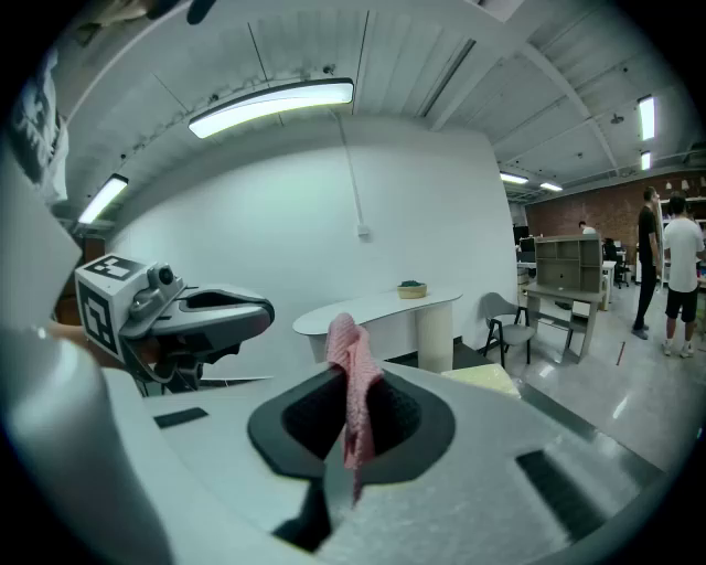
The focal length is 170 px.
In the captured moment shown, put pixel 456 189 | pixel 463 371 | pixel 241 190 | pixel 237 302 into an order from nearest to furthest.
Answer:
1. pixel 237 302
2. pixel 463 371
3. pixel 241 190
4. pixel 456 189

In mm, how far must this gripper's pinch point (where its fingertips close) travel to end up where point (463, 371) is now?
966

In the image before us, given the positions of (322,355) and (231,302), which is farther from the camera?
(322,355)

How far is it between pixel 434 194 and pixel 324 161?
1103mm

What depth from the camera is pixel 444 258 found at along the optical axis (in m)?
1.521

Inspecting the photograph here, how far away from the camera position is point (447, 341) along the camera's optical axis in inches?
42.71

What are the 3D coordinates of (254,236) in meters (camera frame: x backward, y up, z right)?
(-1.323, 0.368, -0.890)

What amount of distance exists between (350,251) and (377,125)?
1387 millimetres

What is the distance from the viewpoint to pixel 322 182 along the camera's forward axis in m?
1.353

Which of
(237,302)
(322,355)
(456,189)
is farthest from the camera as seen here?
(456,189)

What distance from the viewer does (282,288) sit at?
1.383 meters

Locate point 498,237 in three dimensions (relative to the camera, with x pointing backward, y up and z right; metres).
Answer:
(-1.592, 0.481, 1.714)

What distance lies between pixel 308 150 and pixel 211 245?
4.235 ft

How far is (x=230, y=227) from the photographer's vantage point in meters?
1.291

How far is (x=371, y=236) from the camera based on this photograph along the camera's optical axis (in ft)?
4.702

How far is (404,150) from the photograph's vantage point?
4.605 ft

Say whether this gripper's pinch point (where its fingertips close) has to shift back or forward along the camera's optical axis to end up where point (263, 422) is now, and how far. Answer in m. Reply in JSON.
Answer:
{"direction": "back", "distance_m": 0.066}

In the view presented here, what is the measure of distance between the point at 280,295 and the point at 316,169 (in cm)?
118.2

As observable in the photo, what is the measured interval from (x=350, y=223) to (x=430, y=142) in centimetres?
132.6

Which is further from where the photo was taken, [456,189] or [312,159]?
[456,189]

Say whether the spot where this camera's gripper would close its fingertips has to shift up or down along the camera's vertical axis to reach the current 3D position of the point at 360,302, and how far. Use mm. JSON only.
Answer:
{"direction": "down", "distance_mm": 143}

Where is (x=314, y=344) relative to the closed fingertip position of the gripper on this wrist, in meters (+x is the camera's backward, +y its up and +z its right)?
(-0.861, -0.359, -0.237)

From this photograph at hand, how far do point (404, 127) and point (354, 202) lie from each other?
1.093 m

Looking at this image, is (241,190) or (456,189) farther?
(456,189)

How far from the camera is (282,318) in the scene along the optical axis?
1403 millimetres

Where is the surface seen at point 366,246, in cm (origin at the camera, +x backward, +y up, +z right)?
(-143.5, 27.6, 10.8)

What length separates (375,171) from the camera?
1393mm
